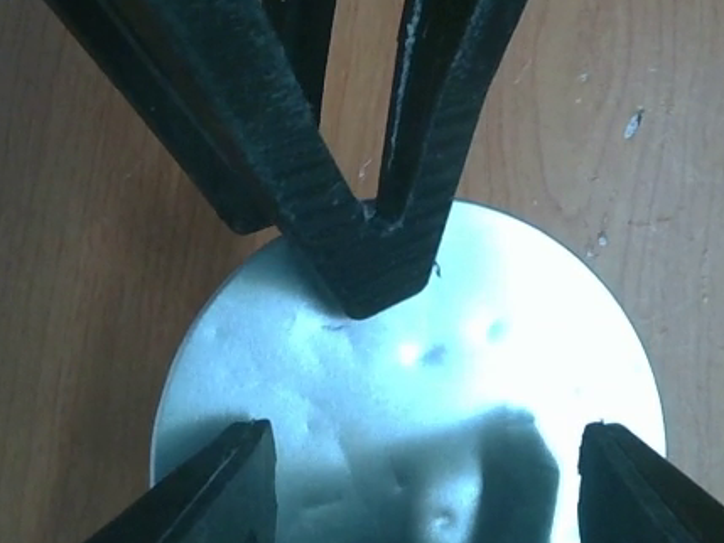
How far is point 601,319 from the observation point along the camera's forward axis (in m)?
0.108

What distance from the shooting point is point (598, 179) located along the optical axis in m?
0.177

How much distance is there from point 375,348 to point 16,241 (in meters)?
0.117

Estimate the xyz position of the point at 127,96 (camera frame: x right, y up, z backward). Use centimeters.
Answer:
(-4.1, 3.1, -11.8)

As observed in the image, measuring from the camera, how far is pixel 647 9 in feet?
0.590

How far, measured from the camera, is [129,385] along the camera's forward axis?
175 mm

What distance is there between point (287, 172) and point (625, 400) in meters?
0.067

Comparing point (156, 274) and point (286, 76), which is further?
point (156, 274)

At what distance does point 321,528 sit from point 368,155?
0.336 ft

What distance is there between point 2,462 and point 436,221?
0.136 m

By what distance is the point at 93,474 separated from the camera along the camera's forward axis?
0.569 ft

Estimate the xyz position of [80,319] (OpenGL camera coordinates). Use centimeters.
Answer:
(-7.1, -1.2, -17.6)

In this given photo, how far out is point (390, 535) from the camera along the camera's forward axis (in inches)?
4.08

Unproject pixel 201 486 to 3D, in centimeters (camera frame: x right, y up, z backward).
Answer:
(-1.7, -2.4, -7.6)

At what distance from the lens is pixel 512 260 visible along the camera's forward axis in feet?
0.359

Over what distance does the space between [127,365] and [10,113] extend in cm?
7.3

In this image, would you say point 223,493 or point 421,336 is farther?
point 421,336

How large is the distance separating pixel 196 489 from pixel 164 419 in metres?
0.031

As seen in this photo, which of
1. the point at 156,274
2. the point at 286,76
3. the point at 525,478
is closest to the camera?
the point at 286,76

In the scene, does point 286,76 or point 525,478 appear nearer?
point 286,76

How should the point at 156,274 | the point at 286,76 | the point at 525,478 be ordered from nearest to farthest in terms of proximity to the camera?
the point at 286,76, the point at 525,478, the point at 156,274

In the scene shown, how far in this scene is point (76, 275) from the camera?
177 millimetres

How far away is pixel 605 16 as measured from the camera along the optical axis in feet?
0.590
